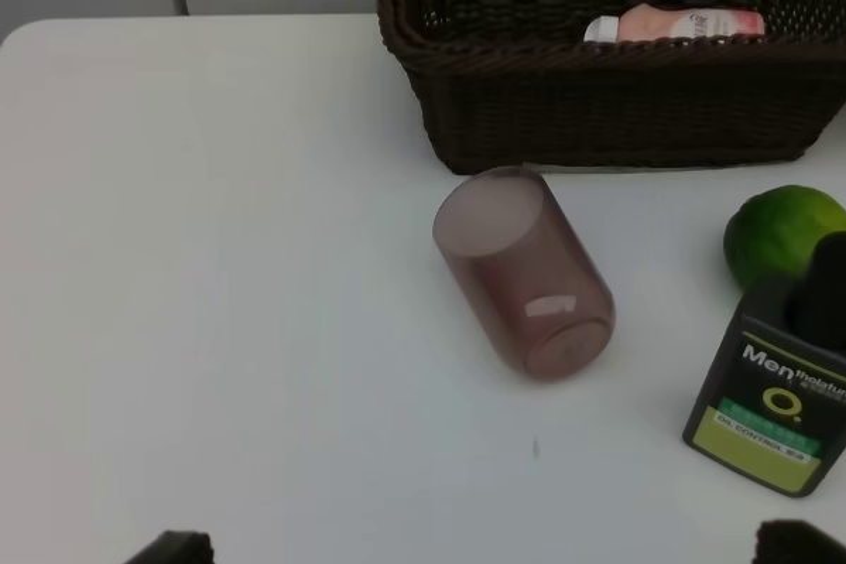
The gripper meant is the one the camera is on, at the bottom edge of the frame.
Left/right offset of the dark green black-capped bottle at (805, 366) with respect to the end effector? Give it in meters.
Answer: Right 0.132m.
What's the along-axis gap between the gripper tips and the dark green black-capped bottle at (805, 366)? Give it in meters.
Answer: 0.201m.
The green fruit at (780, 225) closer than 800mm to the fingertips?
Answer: Yes.
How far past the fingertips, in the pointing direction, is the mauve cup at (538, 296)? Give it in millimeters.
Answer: 277mm.
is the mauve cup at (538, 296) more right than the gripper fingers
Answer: Yes.
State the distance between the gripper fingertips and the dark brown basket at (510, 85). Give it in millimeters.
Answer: 382mm.
